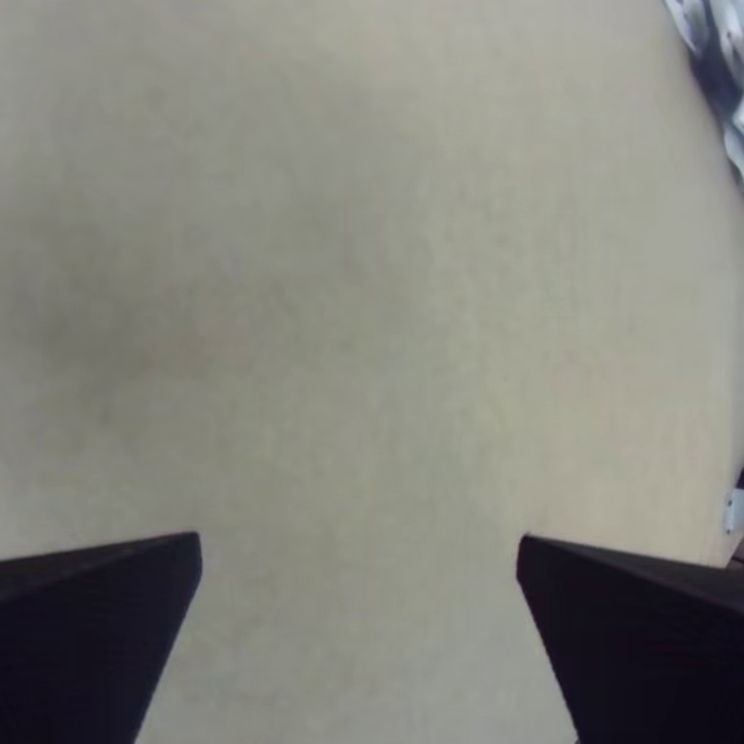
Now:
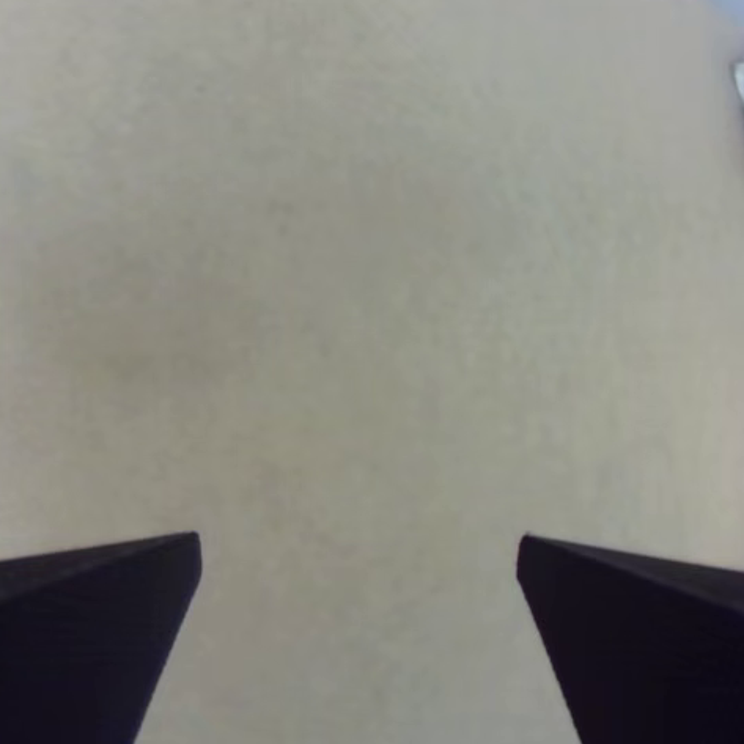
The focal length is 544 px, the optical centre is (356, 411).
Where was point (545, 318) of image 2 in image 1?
[456, 382]
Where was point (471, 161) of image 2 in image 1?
[337, 216]
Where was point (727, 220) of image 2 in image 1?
[669, 165]
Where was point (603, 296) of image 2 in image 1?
[526, 324]
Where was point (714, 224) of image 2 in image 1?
[655, 175]
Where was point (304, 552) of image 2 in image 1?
[231, 706]
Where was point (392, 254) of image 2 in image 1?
[250, 385]
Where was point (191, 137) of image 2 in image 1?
out of view
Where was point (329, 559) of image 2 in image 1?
[258, 702]
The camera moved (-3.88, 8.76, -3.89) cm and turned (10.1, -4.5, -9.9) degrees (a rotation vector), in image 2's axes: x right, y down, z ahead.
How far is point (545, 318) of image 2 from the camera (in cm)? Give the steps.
In image 1: (456, 382)
Lens distortion: too large to triangulate
Depth ≈ 27.3 cm
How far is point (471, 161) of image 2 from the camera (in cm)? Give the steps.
In image 1: (337, 216)
Lens distortion: too large to triangulate
Depth ≈ 24.7 cm
